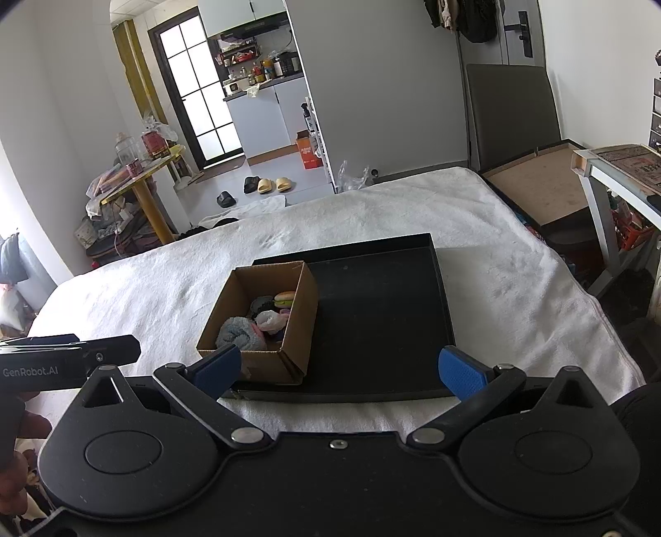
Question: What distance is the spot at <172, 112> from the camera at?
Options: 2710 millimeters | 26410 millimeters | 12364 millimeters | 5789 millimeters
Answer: 2710 millimeters

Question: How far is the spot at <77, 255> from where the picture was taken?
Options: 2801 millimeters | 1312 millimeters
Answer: 1312 millimeters

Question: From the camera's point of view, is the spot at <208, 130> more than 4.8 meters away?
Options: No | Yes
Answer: No

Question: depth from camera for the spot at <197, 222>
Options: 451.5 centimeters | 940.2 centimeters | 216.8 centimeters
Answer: 216.8 centimeters

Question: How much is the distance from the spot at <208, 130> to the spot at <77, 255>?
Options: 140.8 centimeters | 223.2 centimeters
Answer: 223.2 centimeters

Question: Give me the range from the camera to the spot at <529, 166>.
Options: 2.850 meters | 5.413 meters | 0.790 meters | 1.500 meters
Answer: 0.790 meters

